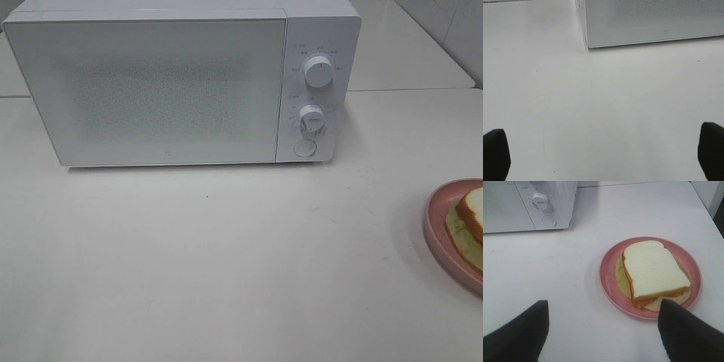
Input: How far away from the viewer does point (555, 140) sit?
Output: 406mm
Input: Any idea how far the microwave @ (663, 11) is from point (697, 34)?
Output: 119mm
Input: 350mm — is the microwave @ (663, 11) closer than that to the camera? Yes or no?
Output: no
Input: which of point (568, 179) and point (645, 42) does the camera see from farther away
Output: point (645, 42)
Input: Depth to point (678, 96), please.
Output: 467mm
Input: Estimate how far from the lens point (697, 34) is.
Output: 549mm
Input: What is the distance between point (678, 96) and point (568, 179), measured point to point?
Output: 255mm
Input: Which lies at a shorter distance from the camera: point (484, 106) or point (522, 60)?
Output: point (484, 106)
